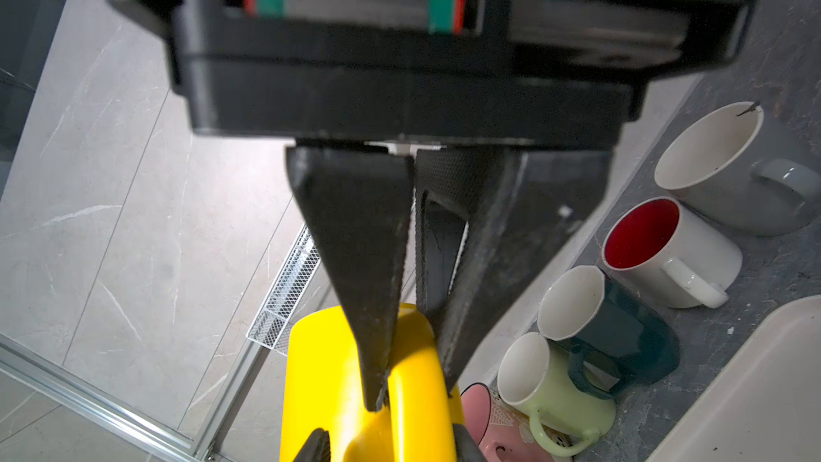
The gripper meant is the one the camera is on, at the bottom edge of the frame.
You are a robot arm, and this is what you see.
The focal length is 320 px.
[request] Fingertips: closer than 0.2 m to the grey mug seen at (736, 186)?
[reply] No.
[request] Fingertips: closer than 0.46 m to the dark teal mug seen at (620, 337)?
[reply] Yes.
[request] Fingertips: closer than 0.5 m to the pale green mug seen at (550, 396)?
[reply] Yes.
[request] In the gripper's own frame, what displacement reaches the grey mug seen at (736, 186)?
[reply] 0.293 m right, 0.026 m up, 0.196 m forward.
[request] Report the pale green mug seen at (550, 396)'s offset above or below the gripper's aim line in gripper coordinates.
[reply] 0.163 m down.
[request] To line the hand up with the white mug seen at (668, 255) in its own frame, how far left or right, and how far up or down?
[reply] 0.264 m right, 0.034 m down.
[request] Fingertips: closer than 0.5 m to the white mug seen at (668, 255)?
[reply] Yes.
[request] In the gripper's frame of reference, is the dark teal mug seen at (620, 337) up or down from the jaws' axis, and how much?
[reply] 0.098 m down.
